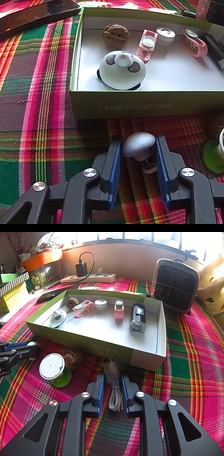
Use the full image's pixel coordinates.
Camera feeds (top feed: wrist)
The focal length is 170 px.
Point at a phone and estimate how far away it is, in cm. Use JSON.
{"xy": [33, 16], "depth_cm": 20.8}
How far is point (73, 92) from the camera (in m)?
0.106
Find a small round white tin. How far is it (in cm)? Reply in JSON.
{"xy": [166, 35], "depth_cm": 20.9}
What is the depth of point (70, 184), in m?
0.068
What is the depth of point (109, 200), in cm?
6.6
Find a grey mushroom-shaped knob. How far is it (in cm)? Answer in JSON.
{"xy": [138, 144], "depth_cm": 10.7}
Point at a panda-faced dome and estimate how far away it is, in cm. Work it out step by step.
Pixel: (122, 70)
Edges: (100, 62), (143, 79)
Span in pixels = √((143 − 100)² + (79 − 62)²) = 46 px
Physical span ≈ 4.5 cm
Depth = focal length × physical span ÷ span in pixels = 170 × 4.5 ÷ 46 = 16.6 cm
